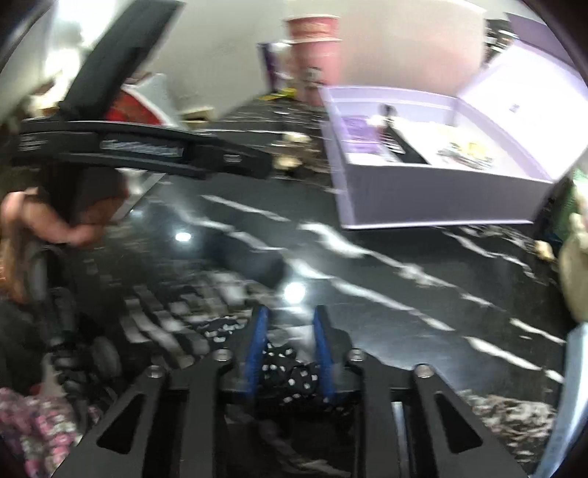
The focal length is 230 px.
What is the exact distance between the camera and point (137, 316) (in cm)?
15.0

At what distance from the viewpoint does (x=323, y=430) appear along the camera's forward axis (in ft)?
0.303

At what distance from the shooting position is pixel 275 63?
1.216 feet

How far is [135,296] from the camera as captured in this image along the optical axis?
0.163 m

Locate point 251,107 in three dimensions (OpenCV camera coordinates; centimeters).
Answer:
(-8.1, -30.5, 40.9)

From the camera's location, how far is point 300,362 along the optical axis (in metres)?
0.109

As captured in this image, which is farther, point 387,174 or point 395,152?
point 395,152

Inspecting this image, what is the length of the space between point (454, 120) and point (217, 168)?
37.2 cm

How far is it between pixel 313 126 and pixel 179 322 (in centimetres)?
30.1

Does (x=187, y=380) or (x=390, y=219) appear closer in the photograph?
(x=187, y=380)

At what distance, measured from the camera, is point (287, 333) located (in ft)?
0.429

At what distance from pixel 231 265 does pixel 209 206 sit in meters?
0.084

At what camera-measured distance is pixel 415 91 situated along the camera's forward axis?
236mm

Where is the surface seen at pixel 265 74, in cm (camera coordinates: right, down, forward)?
(-5.8, -42.9, 42.6)

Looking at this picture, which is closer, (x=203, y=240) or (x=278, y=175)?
(x=203, y=240)

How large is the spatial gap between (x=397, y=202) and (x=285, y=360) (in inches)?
5.00

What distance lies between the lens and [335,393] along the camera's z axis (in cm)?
6.4

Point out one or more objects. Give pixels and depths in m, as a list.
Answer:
- polka-dot cloth (290, 364): 0.106 m
